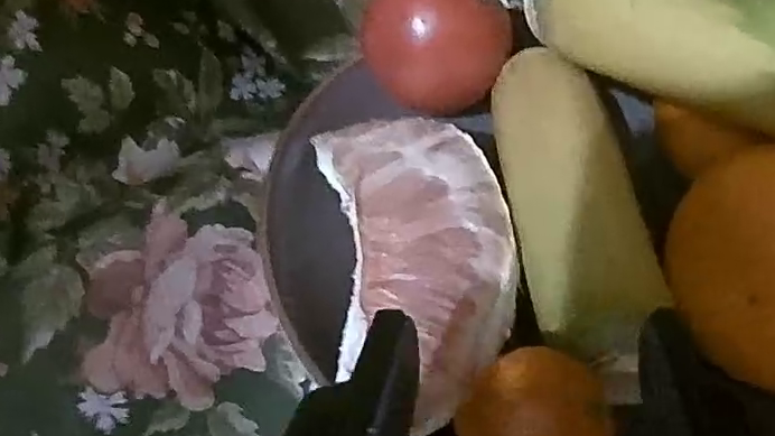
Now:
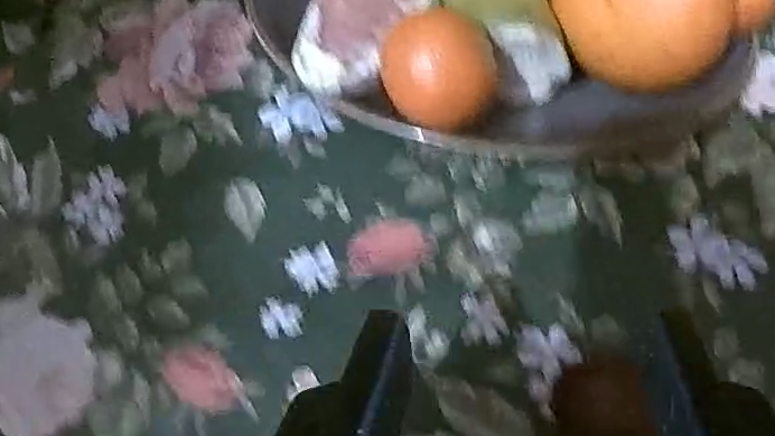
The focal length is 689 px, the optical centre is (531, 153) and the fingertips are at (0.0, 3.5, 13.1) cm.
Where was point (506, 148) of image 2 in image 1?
out of view
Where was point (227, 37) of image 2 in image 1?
[240, 288]
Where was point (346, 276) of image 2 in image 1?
out of view
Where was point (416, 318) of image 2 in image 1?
out of view
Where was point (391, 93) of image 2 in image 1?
out of view
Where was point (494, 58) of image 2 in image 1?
[611, 419]
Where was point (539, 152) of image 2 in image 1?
out of view
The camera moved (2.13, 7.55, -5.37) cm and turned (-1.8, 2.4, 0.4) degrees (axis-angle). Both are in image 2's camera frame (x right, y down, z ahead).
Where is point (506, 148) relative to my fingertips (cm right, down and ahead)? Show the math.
Same point in image 1: out of view, so can't triangulate
Depth by eye ≈ 18.8 cm
Right of the camera = (x - centre x) × depth / focal length = (506 - 531) × 18.8 / 689 = -0.7 cm
Down from the camera = (y - centre y) × depth / focal length = (148 - 153) × 18.8 / 689 = -0.1 cm
Offset = (right, down, depth) - fingertips = (-0.7, -0.1, 18.8) - (0.0, 3.5, 13.1) = (-0.7, -3.6, 5.7) cm
Between the fingers? no
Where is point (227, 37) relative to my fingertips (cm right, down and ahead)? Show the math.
Same point in image 1: (240, 288)
Lens distortion: too large to triangulate
Depth by eye ≈ 23.0 cm
Right of the camera ≈ -11.0 cm
Down from the camera ≈ -4.2 cm
Offset = (right, down, depth) - fingertips = (-11.0, -4.2, 23.0) - (0.0, 3.5, 13.1) = (-11.0, -7.7, 9.9) cm
Between the fingers? no
